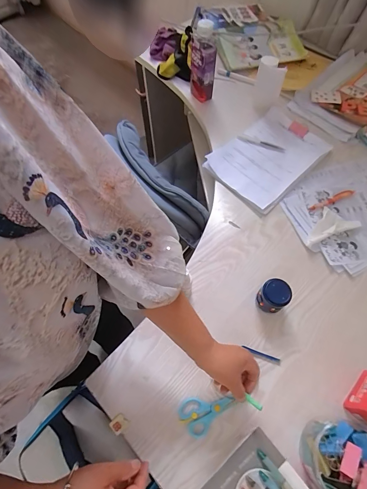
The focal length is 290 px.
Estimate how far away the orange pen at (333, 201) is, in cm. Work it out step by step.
Edges: (309, 211), (353, 190)
True size parallel to the image plane ≈ 12.1 cm
Size in pixels = √((353 − 309)² + (211 − 190)²) = 49 px
Depth = focal length × true size / size in pixels = 290 × 12.1 / 49 = 71.6 cm
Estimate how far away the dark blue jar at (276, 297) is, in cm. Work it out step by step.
Edges: (256, 296), (292, 296)
True size parallel to the image plane ≈ 7.3 cm
Size in pixels = 292 − 256 = 36 px
Depth = focal length × true size / size in pixels = 290 × 7.3 / 36 = 58.8 cm
